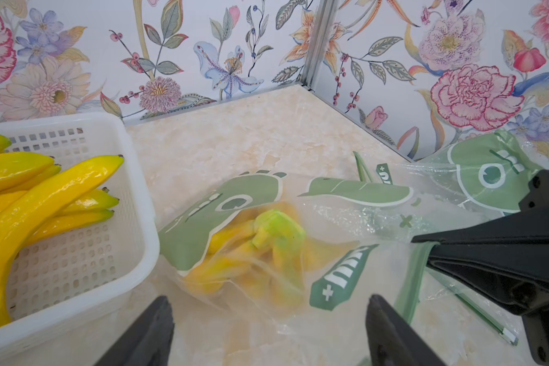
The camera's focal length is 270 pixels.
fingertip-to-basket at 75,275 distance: 0.338 m
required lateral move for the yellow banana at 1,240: left
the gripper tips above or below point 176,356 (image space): above
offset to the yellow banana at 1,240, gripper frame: 0.248 m left, 0.090 m down, 0.130 m forward
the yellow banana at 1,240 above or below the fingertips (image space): above
